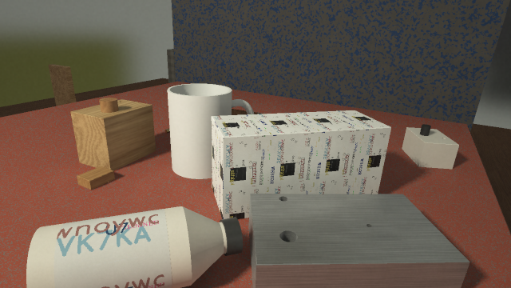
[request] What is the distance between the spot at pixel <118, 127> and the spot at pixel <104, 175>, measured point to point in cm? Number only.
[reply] 7.1
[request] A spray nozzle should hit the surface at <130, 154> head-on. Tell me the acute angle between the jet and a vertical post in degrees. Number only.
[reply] 90
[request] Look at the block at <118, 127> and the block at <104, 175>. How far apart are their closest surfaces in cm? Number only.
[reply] 1.1
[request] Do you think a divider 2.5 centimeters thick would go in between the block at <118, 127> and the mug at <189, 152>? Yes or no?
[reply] yes
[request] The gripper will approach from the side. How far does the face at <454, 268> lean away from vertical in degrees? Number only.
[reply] 0
